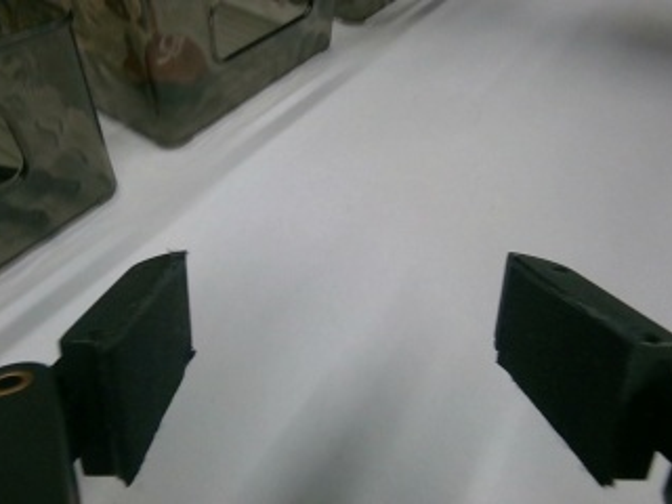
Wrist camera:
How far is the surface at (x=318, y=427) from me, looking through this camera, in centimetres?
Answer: 14.3 cm.
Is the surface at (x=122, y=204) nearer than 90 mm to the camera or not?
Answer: No.
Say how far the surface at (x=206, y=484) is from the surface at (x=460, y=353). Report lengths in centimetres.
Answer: 9.5 cm.
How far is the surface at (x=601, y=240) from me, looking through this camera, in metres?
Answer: 0.214 m.
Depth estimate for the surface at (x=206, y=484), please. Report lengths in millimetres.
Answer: 128 mm.
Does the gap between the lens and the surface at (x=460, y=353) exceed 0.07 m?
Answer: Yes.
